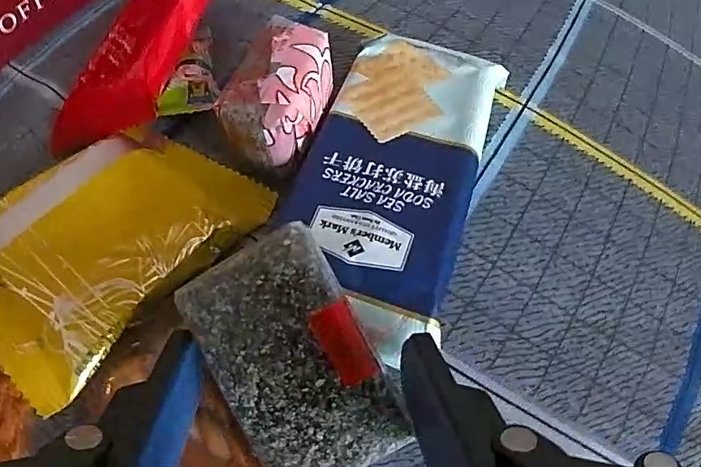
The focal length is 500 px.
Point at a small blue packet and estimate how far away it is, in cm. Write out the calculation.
Pixel: (392, 163)
Opposite edges: (297, 176), (464, 220)
Span in the image = √((464 − 297)² + (220 − 176)²) = 173 px
Actual span ≈ 5.3 cm
Distance = focal length × actual span ÷ span in the image = 500 × 5.3 ÷ 173 = 15.3 cm
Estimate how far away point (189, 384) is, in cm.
10.3
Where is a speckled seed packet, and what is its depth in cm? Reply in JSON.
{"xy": [311, 426], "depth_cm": 9.6}
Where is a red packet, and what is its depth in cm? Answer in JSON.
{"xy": [126, 74], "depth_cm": 16.4}
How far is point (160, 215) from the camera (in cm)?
15.1
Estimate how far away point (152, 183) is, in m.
0.16
